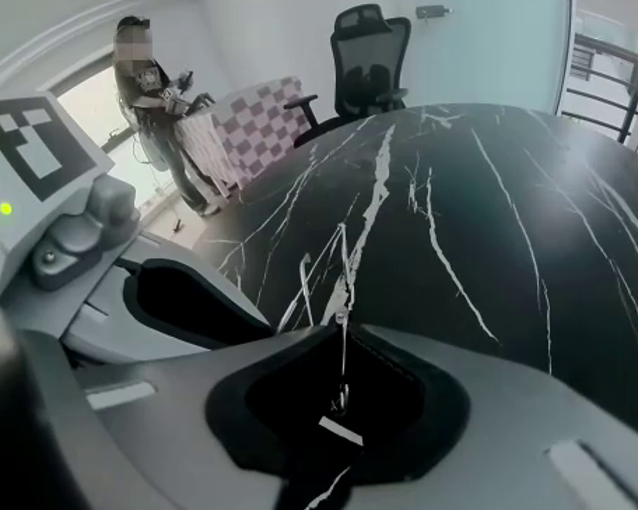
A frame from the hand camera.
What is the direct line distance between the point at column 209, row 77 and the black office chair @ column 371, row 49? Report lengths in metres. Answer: Approximately 2.127 m.
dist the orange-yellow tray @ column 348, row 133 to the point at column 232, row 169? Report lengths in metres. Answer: I don't see an orange-yellow tray.
